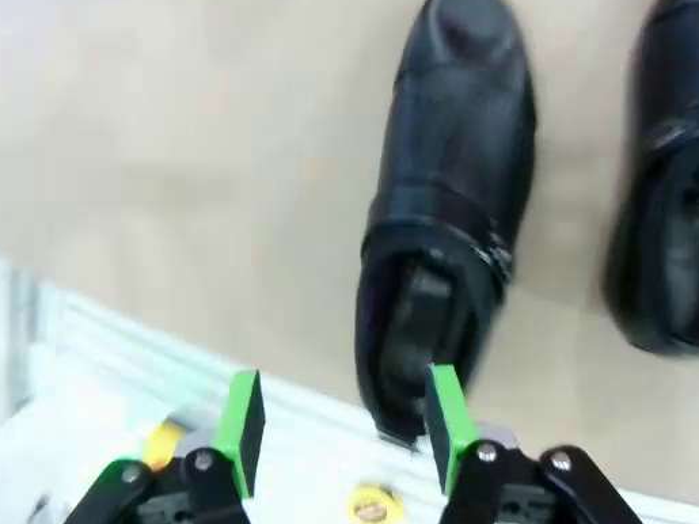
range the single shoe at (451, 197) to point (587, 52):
14.9 centimetres
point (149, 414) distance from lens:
57.8 centimetres
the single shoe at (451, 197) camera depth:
23.1 centimetres
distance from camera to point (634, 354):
29.7 centimetres
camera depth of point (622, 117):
27.1 centimetres
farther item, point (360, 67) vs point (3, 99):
Point (3, 99)
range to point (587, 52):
26.8 centimetres
